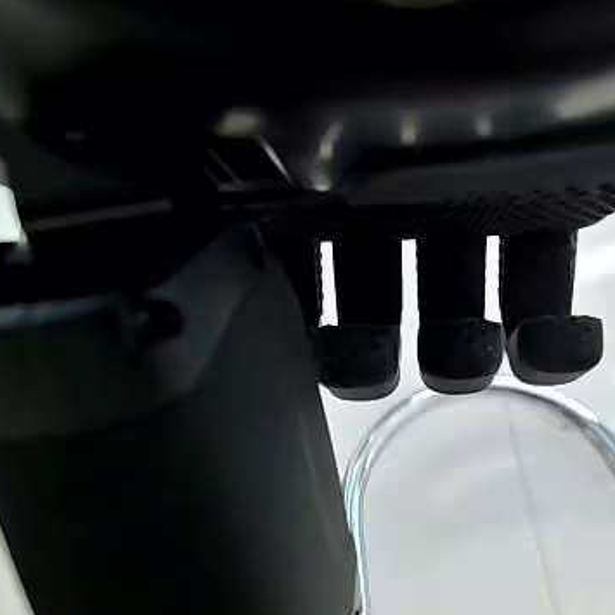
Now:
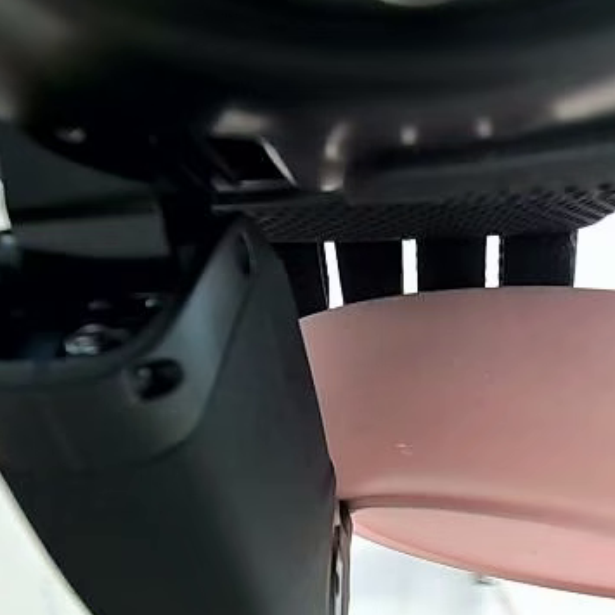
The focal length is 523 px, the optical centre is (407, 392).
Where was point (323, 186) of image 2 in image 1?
on the gripper
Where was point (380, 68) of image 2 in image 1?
on the gripper
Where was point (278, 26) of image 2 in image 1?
on the gripper
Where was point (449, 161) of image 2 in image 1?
on the gripper
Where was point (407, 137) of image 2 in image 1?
on the gripper
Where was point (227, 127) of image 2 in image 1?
on the gripper
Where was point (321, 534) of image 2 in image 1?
on the gripper
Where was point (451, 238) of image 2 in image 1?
on the gripper
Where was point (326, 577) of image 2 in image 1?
on the gripper
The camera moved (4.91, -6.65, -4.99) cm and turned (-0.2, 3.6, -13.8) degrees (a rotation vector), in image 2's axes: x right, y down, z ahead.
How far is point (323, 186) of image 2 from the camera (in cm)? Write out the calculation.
Match in image 1: it moves with the camera, so can't triangulate
Depth by eye ≈ 6.2 cm
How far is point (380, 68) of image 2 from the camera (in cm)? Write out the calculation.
Match in image 1: it moves with the camera, so can't triangulate
Depth by eye ≈ 4.6 cm
